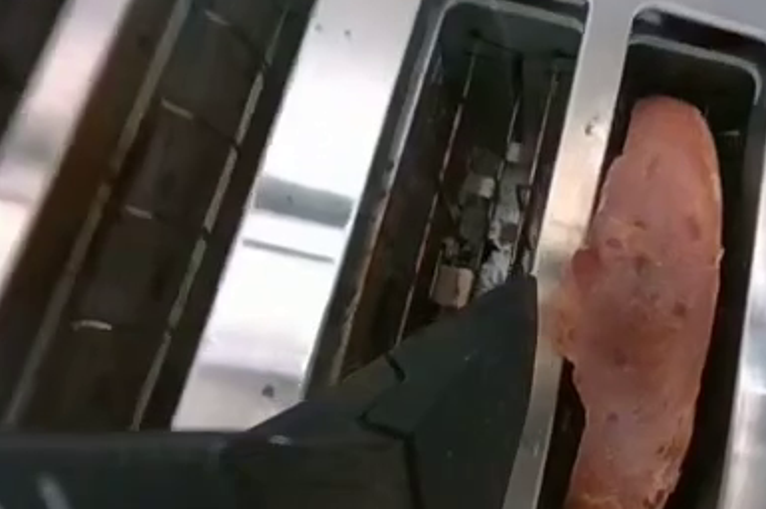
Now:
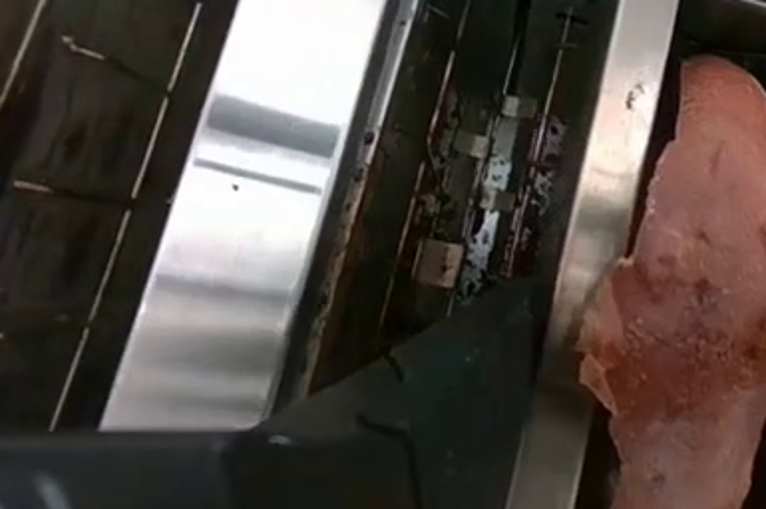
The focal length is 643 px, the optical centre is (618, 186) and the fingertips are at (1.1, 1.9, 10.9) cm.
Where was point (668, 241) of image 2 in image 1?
[613, 228]
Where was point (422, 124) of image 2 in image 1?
[435, 162]
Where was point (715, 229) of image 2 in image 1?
[650, 218]
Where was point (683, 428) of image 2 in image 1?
[629, 373]
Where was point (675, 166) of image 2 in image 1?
[621, 172]
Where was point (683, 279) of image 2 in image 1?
[625, 256]
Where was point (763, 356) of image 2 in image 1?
[691, 314]
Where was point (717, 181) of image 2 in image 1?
[652, 183]
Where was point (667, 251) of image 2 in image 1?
[613, 236]
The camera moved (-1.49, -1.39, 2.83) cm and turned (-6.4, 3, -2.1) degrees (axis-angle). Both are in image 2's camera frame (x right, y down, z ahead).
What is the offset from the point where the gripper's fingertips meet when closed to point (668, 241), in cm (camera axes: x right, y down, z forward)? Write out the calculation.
Match in image 1: (613, 228)
Lens distortion: small
Without the rotation = (613, 228) rotated by (6.4, -3, 2.1) degrees = (579, 155)
Shift in x = 579 - 668 = -89 px
Pixels from centre = 579 - 618 = -39 px
Depth = (focal length · move right - pixels from centre · move ahead) / shift = (643 · (-1.49) - (-39) · 2.83) / (-89) = (-958.07 - (-110.37)) / (-89) = -847.7 / (-89) = 9.5 cm
Right of the camera = (x - centre x) · depth / focal length = (668 - 618) · 9.5 / 643 = 0.7 cm
Down from the camera = (y - centre y) · depth / focal length = (241 - 186) · 9.5 / 643 = 0.8 cm
From the fingertips = (right, down, depth) - fingertips = (0.7, 0.8, 9.5) - (1.1, 1.9, 10.9) = (-0.4, -1.1, -1.4) cm
Between the fingers? maybe
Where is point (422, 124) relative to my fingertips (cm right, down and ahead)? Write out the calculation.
Match in image 1: (435, 162)
Lens distortion: small
Without the rotation = (435, 162) rotated by (6.4, -3, 2.1) degrees = (398, 81)
Shift in y = 81 - 124 = -43 px
Pixels from centre = 81 - 186 = -105 px
Depth = (focal length · move down - pixels from centre · move ahead) / shift = (643 · (-1.39) - (-105) · 2.83) / (-43) = (-893.77 - (-297.15)) / (-43) = -596.62 / (-43) = 13.9 cm
Right of the camera = (x - centre x) · depth / focal length = (422 - 618) · 13.9 / 643 = -4.2 cm
Down from the camera = (y - centre y) · depth / focal length = (124 - 186) · 13.9 / 643 = -1.3 cm
From the fingertips = (right, down, depth) - fingertips = (-4.2, -1.3, 13.9) - (1.1, 1.9, 10.9) = (-5.3, -3.2, 3.0) cm
Between the fingers? no
